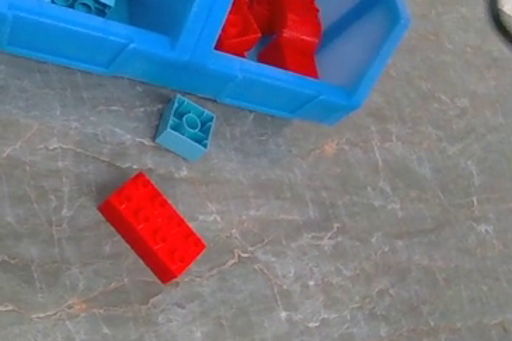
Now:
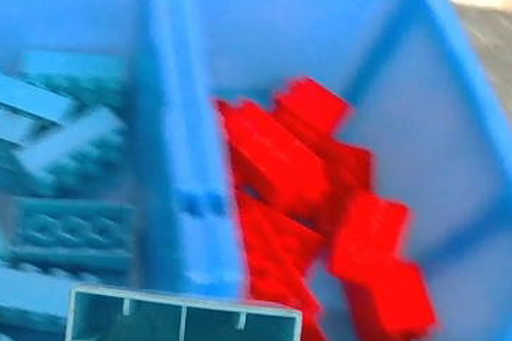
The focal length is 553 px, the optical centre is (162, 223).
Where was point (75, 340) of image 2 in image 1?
moved
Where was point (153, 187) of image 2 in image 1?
out of view
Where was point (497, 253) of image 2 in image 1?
[367, 23]
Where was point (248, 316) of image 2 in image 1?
moved
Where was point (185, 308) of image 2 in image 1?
moved
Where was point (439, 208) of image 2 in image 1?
[333, 5]
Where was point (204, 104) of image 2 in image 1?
out of view
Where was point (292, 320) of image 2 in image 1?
moved
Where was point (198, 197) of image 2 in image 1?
out of view
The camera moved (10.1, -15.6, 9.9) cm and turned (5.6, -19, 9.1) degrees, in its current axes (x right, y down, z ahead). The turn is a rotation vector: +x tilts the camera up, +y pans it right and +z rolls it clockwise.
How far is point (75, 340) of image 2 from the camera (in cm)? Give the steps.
Same point in image 1: it moved, so can't triangulate
Depth by eye ≈ 7.6 cm
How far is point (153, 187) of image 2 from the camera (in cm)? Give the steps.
Same point in image 1: out of view, so can't triangulate
Depth by eye ≈ 27.5 cm
